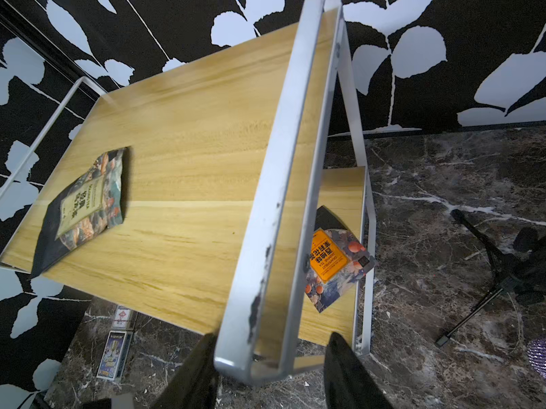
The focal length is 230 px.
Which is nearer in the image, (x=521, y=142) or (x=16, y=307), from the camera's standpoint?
(x=521, y=142)

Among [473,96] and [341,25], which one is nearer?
[341,25]

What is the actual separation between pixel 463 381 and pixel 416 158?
0.327 metres

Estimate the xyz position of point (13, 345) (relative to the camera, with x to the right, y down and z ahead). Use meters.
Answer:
(-0.618, 0.313, 0.524)

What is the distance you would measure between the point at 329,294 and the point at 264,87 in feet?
0.629

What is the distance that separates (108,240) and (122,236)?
0.013 meters

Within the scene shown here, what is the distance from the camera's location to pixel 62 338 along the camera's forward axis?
60.1 centimetres

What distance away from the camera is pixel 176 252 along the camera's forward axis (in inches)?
4.72

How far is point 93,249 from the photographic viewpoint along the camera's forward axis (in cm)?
15.0

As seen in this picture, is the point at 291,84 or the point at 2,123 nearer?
the point at 291,84

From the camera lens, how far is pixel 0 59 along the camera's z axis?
1.626 ft

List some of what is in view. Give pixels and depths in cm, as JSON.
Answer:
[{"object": "shelf", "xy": [192, 159], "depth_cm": 14.8}, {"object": "orange bag", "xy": [329, 260], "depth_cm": 25.2}]

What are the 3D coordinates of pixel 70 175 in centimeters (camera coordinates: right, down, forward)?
(-19.5, -2.6, 21.8)

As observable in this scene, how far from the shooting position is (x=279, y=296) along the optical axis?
8.8 cm

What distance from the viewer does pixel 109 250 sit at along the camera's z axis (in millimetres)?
143

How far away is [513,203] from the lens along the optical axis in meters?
0.352

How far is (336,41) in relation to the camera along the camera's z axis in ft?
0.473

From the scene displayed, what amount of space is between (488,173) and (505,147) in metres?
0.053
